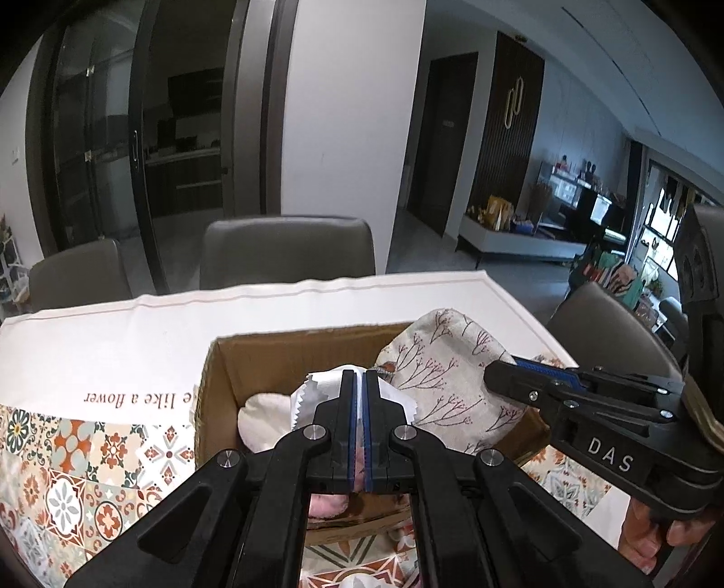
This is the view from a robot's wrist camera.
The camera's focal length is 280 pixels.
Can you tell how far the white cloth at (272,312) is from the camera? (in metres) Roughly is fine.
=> In this image, the depth of the white cloth at (272,312) is roughly 0.5 m.
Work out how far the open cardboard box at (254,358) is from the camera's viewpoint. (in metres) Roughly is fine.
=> Along the camera's viewing axis, the open cardboard box at (254,358) is 0.2 m out.
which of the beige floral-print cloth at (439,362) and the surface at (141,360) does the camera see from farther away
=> Looking at the beige floral-print cloth at (439,362) and the surface at (141,360), the one further back is the surface at (141,360).
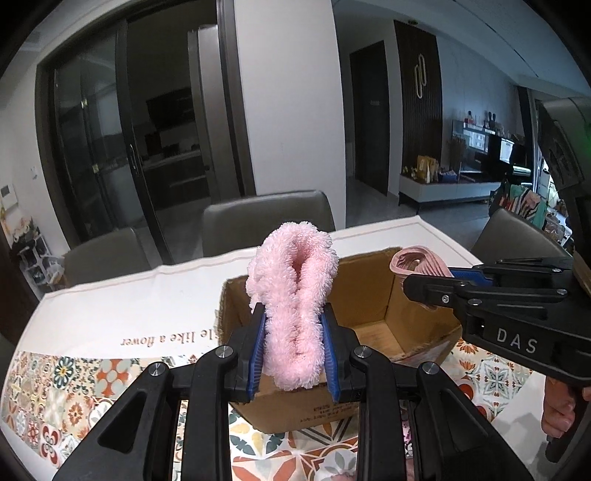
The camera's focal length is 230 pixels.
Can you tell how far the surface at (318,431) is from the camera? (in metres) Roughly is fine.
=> In this image, the depth of the surface at (318,431) is roughly 0.2 m.
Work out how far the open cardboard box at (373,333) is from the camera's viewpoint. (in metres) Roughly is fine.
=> Along the camera's viewing axis, the open cardboard box at (373,333) is 0.3 m out.
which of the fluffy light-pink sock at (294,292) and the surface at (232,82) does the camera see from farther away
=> Looking at the fluffy light-pink sock at (294,292) and the surface at (232,82), the one further back is the surface at (232,82).
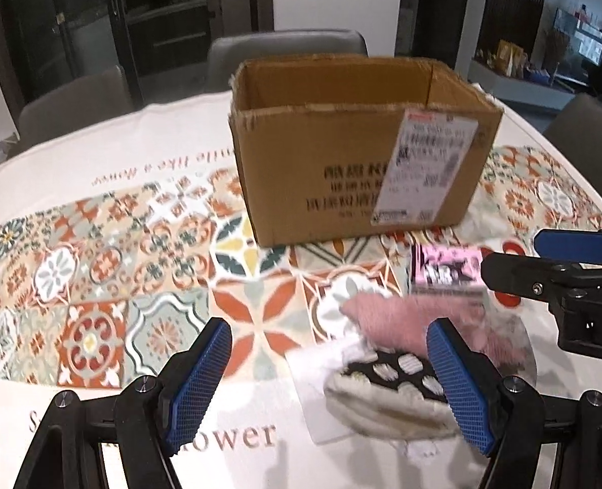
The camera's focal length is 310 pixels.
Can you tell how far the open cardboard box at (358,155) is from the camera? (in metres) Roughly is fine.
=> In this image, the depth of the open cardboard box at (358,155) is roughly 0.2 m.
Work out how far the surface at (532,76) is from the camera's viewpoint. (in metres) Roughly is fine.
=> Along the camera's viewing axis, the surface at (532,76) is 1.7 m out.
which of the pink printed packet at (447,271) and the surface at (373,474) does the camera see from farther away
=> Looking at the pink printed packet at (447,271) and the surface at (373,474), the one further back is the pink printed packet at (447,271).
